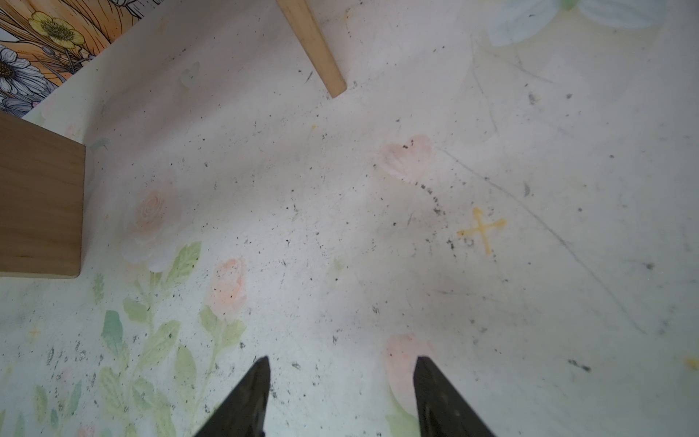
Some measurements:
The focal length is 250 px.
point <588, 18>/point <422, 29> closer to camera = point <588, 18>
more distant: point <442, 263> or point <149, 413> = point <149, 413>
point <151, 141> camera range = 30.4 cm
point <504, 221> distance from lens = 14.2 cm
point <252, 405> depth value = 7.3 cm
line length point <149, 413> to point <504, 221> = 31.8 cm
